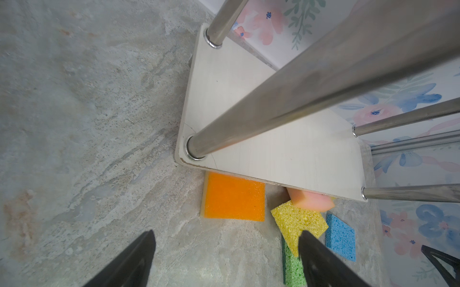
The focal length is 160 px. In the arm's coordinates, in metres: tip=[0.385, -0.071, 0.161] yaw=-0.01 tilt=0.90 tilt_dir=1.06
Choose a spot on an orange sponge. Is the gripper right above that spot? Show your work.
Orange sponge: at (233, 196)
Where the gripper would land: (166, 217)
Error right in the image ≈ 0.097 m
Error up in the image ≈ 0.024 m
Image right, in the arm's axes = (cos(yaw), sin(yaw)) = (cos(-0.01), sin(-0.01)) = (1.000, -0.010)
Image up, in the arm's axes = (-sin(yaw), cos(yaw)) = (0.010, 1.000)
Move = error right · image right + error up · image up = 0.097 · (1.000, -0.010) + 0.024 · (0.010, 1.000) = (0.097, 0.023) m
New position = tip + move = (0.385, -0.071) + (0.097, 0.023) = (0.482, -0.048) m
Distance to move = √(0.097² + 0.023²) = 0.100 m
Lined up (within 0.02 m)? 0.100 ≥ 0.02, so no
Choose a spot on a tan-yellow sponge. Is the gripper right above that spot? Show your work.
Tan-yellow sponge: at (294, 219)
Where the gripper would land: (166, 217)
Error right in the image ≈ 0.222 m
Error up in the image ≈ -0.014 m
Image right, in the arm's axes = (cos(yaw), sin(yaw)) = (cos(-0.01), sin(-0.01)) = (1.000, -0.010)
Image up, in the arm's axes = (-sin(yaw), cos(yaw)) = (0.010, 1.000)
Move = error right · image right + error up · image up = 0.222 · (1.000, -0.010) + (-0.014) · (0.010, 1.000) = (0.222, -0.016) m
New position = tip + move = (0.385, -0.071) + (0.222, -0.016) = (0.607, -0.087) m
Distance to move = √(0.222² + (-0.016)²) = 0.223 m
Lined up (within 0.02 m)? 0.223 ≥ 0.02, so no
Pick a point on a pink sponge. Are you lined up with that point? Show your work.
Pink sponge: at (309, 200)
Where the gripper would land: (166, 217)
Error right in the image ≈ 0.248 m
Error up in the image ≈ 0.017 m
Image right, in the arm's axes = (cos(yaw), sin(yaw)) = (cos(-0.01), sin(-0.01)) = (1.000, -0.010)
Image up, in the arm's axes = (-sin(yaw), cos(yaw)) = (0.010, 1.000)
Move = error right · image right + error up · image up = 0.248 · (1.000, -0.010) + 0.017 · (0.010, 1.000) = (0.248, 0.015) m
New position = tip + move = (0.385, -0.071) + (0.248, 0.015) = (0.633, -0.056) m
Distance to move = √(0.248² + 0.015²) = 0.248 m
Lined up (within 0.02 m)? 0.248 ≥ 0.02, so no
